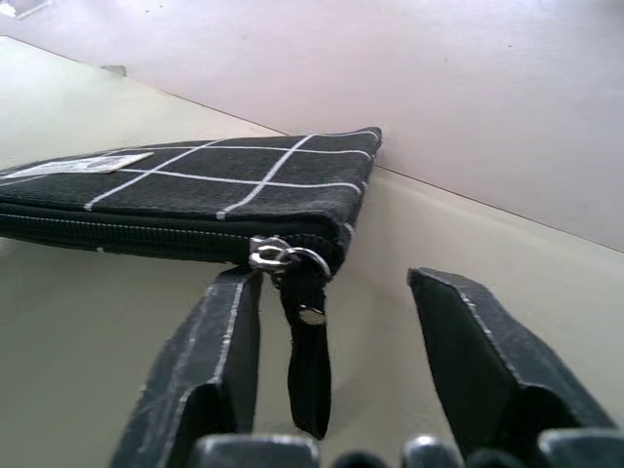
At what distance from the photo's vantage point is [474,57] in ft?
0.72

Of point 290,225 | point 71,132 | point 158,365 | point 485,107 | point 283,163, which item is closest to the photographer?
point 158,365

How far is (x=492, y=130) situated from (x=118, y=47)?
1.063 feet

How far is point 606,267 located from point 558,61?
0.414ft

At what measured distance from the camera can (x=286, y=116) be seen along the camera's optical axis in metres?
0.23

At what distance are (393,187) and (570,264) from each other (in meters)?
0.08

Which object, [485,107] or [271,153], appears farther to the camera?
[485,107]

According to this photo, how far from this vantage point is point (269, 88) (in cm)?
24.9

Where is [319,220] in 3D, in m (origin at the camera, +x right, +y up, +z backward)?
(0.003, 0.003, -0.089)

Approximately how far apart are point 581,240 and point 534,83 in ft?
0.32

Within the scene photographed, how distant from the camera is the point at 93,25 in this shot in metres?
0.39

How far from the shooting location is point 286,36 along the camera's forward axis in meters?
0.28

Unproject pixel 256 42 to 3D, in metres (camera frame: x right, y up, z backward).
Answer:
(-0.037, 0.143, -0.286)

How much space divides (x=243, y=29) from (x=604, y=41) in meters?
0.24

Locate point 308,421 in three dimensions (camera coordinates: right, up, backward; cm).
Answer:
(0.0, -4.7, -9.6)

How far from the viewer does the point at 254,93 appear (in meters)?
0.25

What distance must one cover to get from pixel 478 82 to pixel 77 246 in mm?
205

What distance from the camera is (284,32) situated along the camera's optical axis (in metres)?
0.28

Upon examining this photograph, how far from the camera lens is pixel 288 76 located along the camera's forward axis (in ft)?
0.82

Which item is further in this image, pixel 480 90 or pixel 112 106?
pixel 112 106

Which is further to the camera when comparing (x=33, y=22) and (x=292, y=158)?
(x=33, y=22)

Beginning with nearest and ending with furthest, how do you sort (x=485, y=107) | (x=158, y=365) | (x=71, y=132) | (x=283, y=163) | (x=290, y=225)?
(x=158, y=365)
(x=290, y=225)
(x=283, y=163)
(x=485, y=107)
(x=71, y=132)

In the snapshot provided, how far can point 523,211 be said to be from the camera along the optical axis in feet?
0.51
